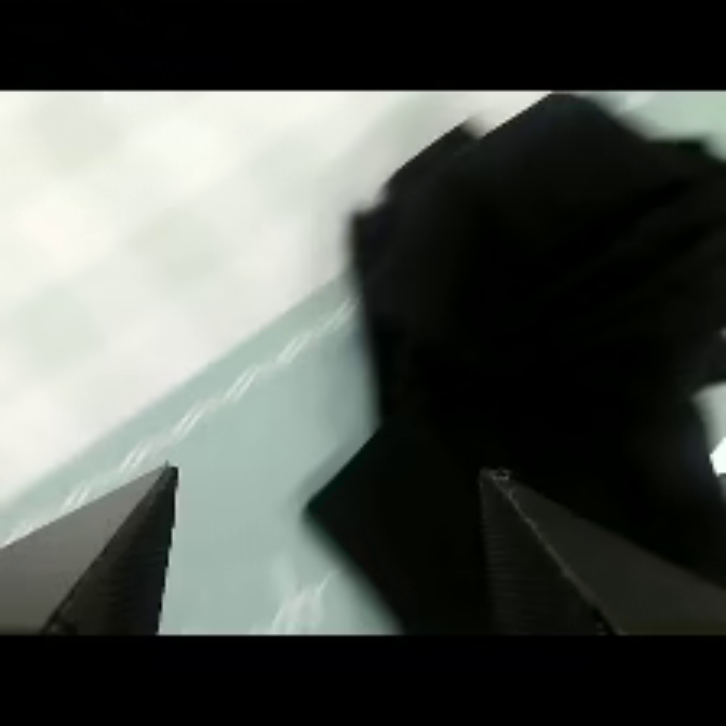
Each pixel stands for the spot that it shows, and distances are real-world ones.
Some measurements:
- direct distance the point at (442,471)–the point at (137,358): 16.7 cm
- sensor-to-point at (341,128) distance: 41.5 cm
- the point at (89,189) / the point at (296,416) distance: 15.4 cm
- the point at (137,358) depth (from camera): 38.8 cm
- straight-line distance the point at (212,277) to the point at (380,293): 8.7 cm
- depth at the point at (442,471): 41.1 cm
